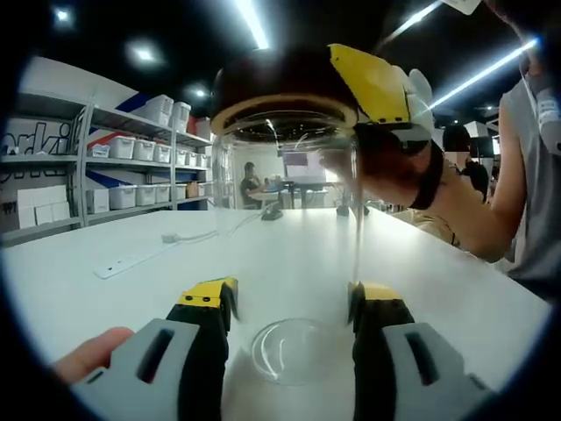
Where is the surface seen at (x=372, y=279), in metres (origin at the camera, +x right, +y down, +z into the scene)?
(0.111, 0.094, 0.209)

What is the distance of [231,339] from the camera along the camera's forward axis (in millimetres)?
120

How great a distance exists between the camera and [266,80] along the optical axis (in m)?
0.063

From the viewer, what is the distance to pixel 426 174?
141 mm

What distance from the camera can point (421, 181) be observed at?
14.6cm

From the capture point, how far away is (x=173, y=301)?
16.4 cm

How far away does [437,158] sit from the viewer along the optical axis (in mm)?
131

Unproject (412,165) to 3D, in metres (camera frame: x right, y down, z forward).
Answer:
(0.118, -0.039, 0.142)

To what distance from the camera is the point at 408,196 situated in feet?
0.511

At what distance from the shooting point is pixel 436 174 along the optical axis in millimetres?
135

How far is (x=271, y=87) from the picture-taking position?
0.063 meters
